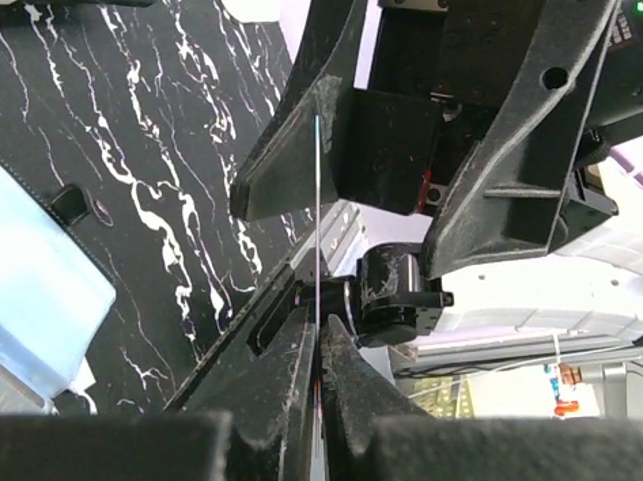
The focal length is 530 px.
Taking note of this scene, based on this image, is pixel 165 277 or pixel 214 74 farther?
pixel 214 74

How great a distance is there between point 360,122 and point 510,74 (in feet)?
0.208

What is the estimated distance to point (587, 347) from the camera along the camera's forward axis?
73.5cm

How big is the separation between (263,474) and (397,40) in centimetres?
21.9

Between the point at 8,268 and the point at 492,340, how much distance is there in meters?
0.682

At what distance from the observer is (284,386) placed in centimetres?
9.0

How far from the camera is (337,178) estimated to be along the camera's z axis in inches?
9.29

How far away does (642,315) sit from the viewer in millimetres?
454

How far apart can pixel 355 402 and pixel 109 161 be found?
11.78 inches

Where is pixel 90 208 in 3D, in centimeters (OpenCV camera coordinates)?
(-13.5, -1.9, 31.1)

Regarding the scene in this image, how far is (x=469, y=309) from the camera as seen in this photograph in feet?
1.514

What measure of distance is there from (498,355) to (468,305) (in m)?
0.371

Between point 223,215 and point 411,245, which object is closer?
point 223,215

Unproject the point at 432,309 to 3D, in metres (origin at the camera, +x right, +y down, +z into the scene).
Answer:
(0.095, 0.058, 0.451)

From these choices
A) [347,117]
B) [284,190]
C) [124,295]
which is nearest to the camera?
[284,190]

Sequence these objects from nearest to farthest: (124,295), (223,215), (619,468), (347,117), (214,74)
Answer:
(619,468) < (347,117) < (124,295) < (223,215) < (214,74)

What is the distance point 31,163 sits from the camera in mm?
281

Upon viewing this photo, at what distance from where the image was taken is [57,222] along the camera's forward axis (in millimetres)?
283

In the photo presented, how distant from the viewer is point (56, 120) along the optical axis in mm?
303

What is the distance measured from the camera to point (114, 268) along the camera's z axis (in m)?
0.322

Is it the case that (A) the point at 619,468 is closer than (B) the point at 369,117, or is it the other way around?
(A) the point at 619,468

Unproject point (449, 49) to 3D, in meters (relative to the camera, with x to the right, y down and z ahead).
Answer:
(0.050, -0.075, 0.211)

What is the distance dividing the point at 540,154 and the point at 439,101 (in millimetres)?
48
